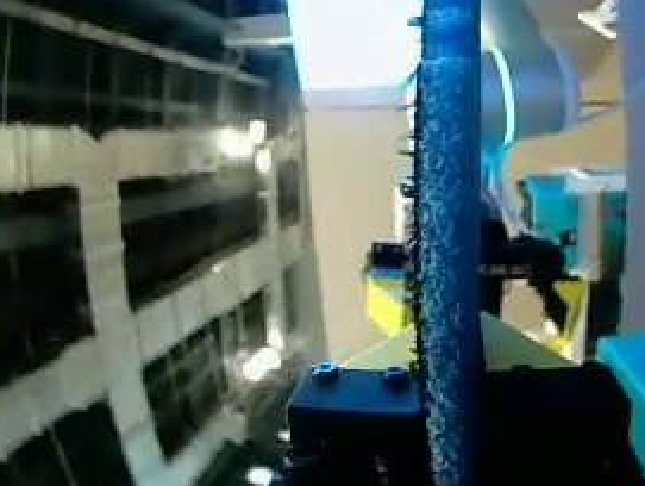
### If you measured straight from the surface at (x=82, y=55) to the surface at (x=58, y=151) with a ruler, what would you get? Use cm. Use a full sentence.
The direct distance between the surface at (x=82, y=55) and the surface at (x=58, y=151) works out to 84.5 cm.

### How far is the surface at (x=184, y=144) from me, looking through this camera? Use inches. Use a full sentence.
The surface at (x=184, y=144) has a depth from the camera of 209.6 in.

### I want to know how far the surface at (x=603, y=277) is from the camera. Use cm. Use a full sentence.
The depth of the surface at (x=603, y=277) is 173.0 cm.

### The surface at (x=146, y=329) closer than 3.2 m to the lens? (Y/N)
N

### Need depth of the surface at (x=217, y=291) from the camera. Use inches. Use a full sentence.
The surface at (x=217, y=291) sits 238.8 in from the camera.

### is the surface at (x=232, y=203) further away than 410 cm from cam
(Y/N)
Y

